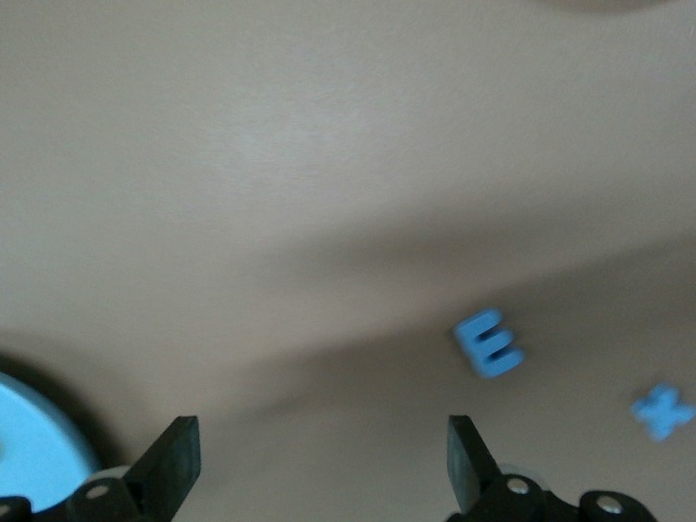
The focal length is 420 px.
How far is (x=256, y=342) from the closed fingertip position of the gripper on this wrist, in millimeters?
98

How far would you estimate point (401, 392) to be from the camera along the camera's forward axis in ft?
0.822

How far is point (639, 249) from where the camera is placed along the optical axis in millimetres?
229

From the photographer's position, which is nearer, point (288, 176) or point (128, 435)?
point (288, 176)

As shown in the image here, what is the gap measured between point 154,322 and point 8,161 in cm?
12.1

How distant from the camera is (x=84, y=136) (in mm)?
232

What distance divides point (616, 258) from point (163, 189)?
0.254 meters

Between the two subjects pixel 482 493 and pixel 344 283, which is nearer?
pixel 482 493

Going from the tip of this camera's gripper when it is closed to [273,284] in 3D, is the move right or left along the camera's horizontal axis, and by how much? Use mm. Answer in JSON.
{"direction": "left", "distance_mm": 34}

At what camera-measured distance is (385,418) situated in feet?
0.834

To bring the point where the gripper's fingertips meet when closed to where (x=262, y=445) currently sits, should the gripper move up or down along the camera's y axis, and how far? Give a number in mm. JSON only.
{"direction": "down", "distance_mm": 50}

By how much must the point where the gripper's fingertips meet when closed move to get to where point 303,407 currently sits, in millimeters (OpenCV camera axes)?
(-18, 24, 91)

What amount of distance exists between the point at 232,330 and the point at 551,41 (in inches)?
9.15

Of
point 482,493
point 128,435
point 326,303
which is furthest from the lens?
point 128,435

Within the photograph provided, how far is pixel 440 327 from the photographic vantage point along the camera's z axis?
0.242m

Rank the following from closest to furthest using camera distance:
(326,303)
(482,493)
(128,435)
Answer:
1. (482,493)
2. (326,303)
3. (128,435)

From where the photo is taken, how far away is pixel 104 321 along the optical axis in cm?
25.1

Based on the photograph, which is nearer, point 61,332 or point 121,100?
point 121,100

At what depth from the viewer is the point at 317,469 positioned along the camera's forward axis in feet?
0.862

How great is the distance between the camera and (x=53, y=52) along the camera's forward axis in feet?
0.737

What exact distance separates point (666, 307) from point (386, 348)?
0.159 m

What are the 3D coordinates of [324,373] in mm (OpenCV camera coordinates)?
(-16, 64, 251)

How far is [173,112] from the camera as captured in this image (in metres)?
0.227

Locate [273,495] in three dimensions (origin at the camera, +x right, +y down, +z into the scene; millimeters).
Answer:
(-50, 147, 267)

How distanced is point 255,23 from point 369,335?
17.9cm

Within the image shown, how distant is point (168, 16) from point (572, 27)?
20.8cm

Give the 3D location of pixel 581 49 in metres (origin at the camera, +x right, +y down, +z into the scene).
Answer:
(0.117, -0.110, 0.213)
